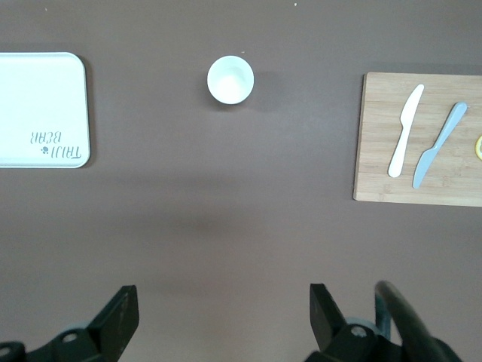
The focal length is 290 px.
Q: Determine the physical width of the cup.
a: 3.9 cm
b: 7.7 cm
c: 2.0 cm
A: b: 7.7 cm
Q: I'd like the distance from the camera to the cup.
a: 54.3 cm
b: 524.7 cm
c: 115.7 cm
d: 246.4 cm
A: a: 54.3 cm
